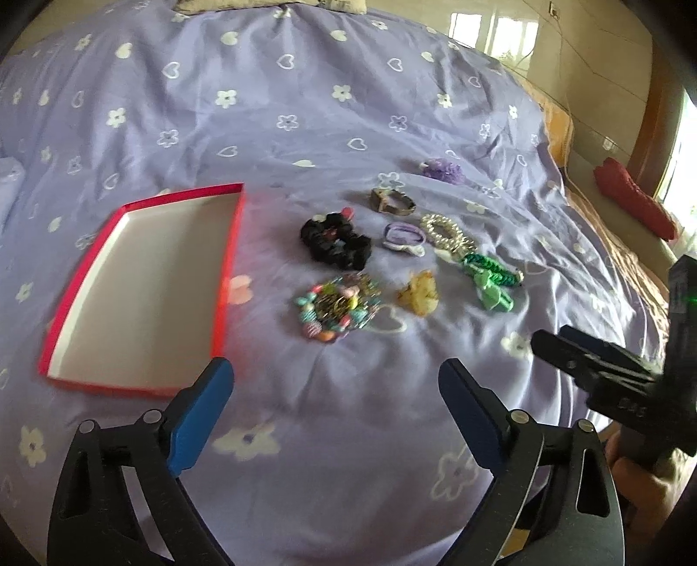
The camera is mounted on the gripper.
1. At what distance from the camera does the red tray seen at (227, 279) appear? A rough figure will do.
The depth of the red tray seen at (227, 279) is 23 cm.
2. Can you measure the red tray seen at (227, 279) to point (449, 398)? A rough figure will do.
A string stretched from the red tray seen at (227, 279) to point (449, 398) would measure 20 cm.
3. Measure how far point (408, 210) and the quilt seen at (305, 109) are from each other. A rough figure will do.
Straight-line distance, point (408, 210) to the quilt seen at (305, 109): 33 cm.
4. What is the Euclidean distance between the black scrunchie seen at (336, 244) and point (486, 173)? A rough figure will do.
The black scrunchie seen at (336, 244) and point (486, 173) are 51 cm apart.
5. Pick the nearer of the black scrunchie seen at (336, 244) and the quilt seen at (305, 109).
Checking the black scrunchie seen at (336, 244) against the quilt seen at (305, 109), the one with less depth is the black scrunchie.
6. How far is point (376, 101) from where the picture was taken? A rough figure will do.
Point (376, 101) sits 48 cm from the camera.
7. Tell me the distance between the camera and point (449, 398). A rough figure will do.
Seen from the camera, point (449, 398) lies at a depth of 10 cm.
